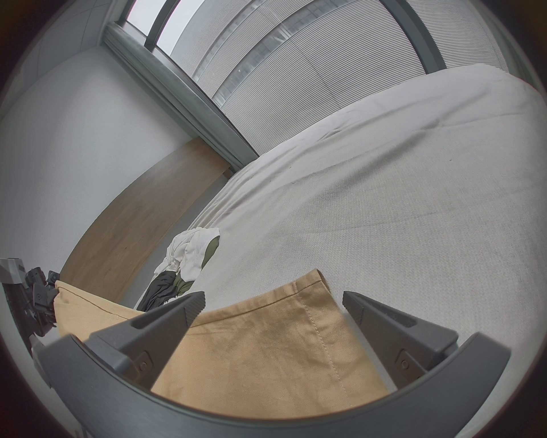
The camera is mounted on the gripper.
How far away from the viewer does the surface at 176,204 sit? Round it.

About 87 cm.

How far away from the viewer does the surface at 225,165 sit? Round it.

About 120 cm.

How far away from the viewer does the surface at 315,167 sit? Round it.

About 28 cm.

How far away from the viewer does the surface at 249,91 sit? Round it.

About 81 cm.

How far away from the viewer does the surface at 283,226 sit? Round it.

About 22 cm.

